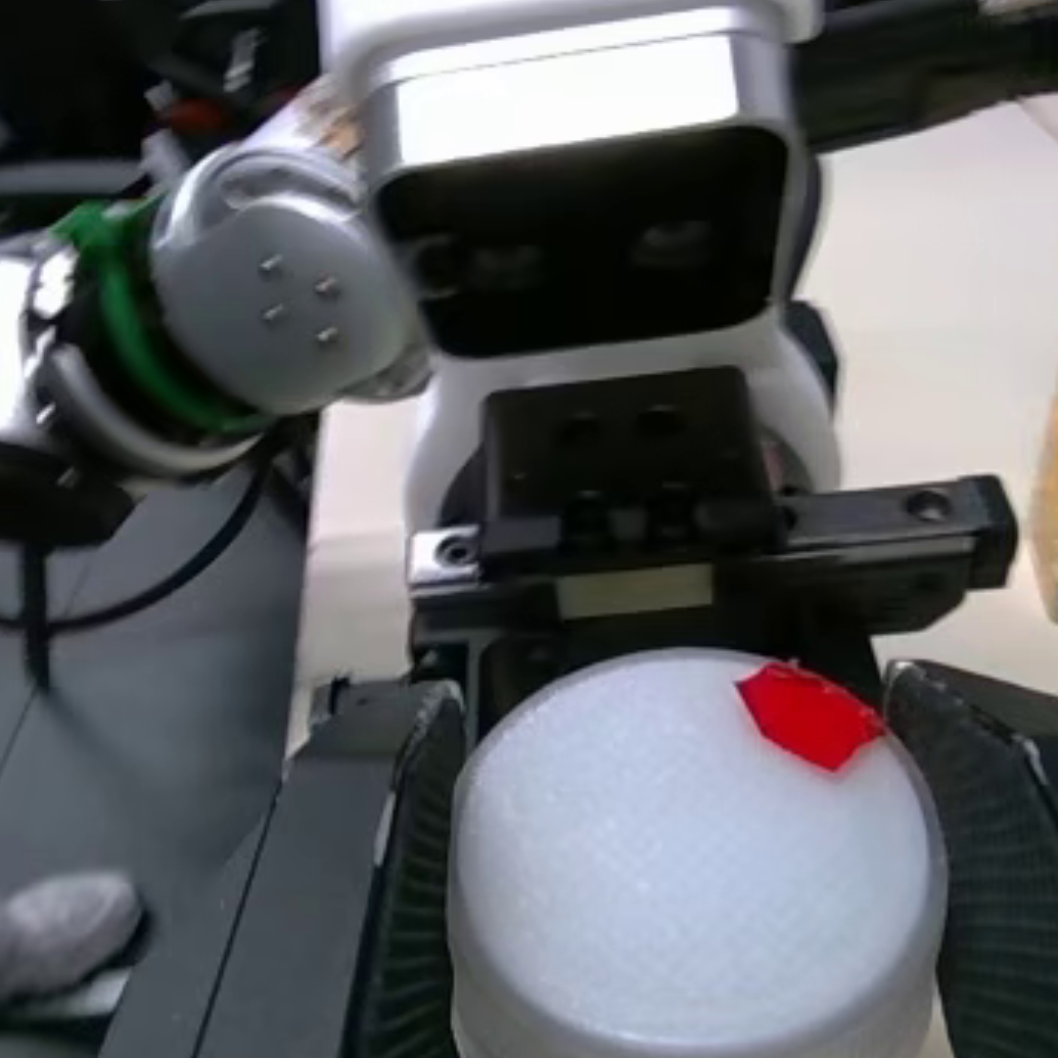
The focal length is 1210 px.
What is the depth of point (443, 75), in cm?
10.8
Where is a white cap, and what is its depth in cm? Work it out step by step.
Location: (697, 915)
Edges: (452, 935), (939, 935)
Span in the image = 939 − 452 = 487 px
True span ≈ 3.4 cm
Depth = focal length × true span / span in the image = 1210 × 3.4 / 487 = 8.4 cm
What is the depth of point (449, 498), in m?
0.163
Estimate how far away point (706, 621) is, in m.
0.145
